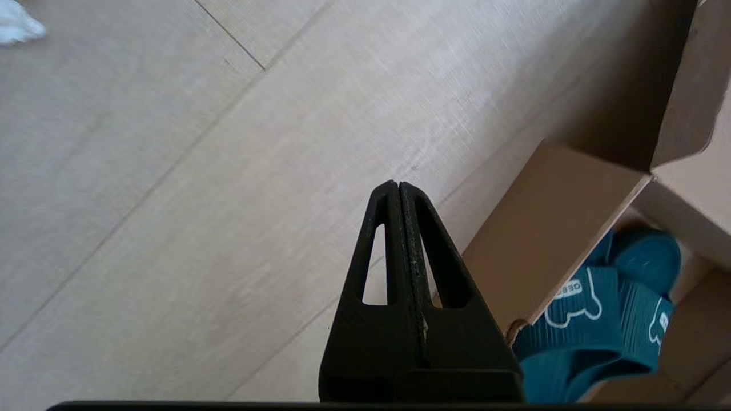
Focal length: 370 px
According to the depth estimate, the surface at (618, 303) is 359 mm from the camera.
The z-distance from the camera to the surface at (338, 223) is 380 mm.
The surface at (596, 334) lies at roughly 338 mm from the camera.
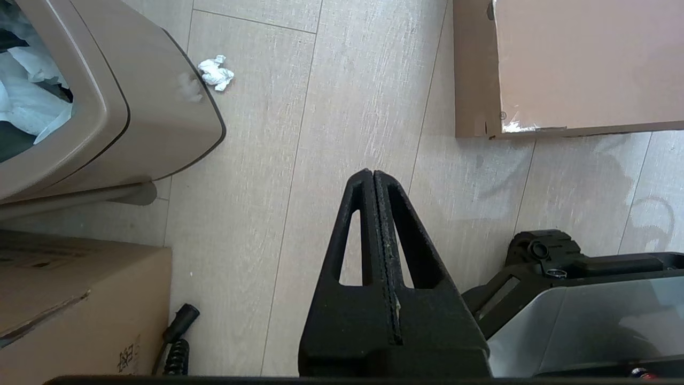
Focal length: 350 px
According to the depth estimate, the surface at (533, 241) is 557 mm from the camera.
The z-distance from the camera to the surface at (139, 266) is 529 mm.
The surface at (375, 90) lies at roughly 604 mm from the camera.
